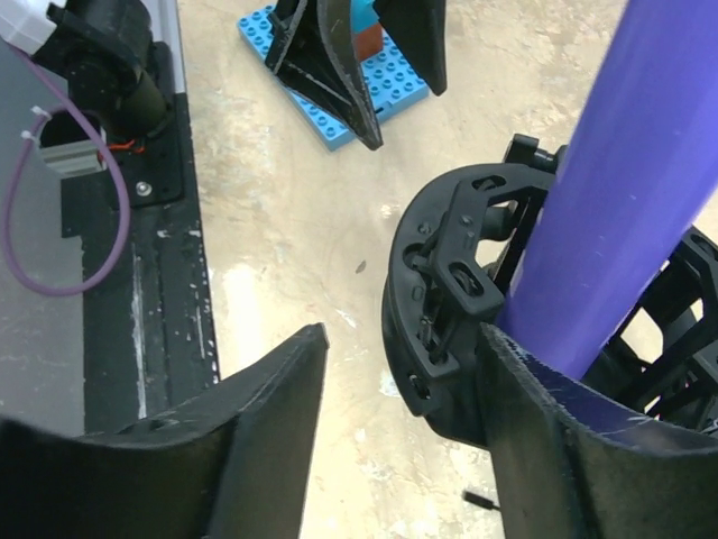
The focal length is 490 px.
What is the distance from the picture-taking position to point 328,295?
1.487 ft

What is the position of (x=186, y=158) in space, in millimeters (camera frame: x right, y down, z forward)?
(-173, -112, 512)

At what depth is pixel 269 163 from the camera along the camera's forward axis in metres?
0.51

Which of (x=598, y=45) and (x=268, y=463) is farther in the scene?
(x=598, y=45)

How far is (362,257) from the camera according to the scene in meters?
0.46

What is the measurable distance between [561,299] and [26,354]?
0.47 metres

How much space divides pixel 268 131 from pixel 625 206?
463 millimetres

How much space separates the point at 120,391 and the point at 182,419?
393 mm

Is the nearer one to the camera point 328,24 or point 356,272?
point 328,24

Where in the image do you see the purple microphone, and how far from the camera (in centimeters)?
(649, 168), 9.8 centimeters

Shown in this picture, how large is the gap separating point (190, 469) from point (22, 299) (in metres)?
0.49

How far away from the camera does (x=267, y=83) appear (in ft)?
1.78

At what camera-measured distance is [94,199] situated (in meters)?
0.50

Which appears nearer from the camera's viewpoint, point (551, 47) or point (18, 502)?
point (18, 502)

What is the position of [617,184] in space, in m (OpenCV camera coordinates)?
(0.057, -0.019, 0.102)

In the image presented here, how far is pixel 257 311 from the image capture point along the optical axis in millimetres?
453

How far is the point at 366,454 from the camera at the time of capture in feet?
1.32

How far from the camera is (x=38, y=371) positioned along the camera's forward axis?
17.32 inches
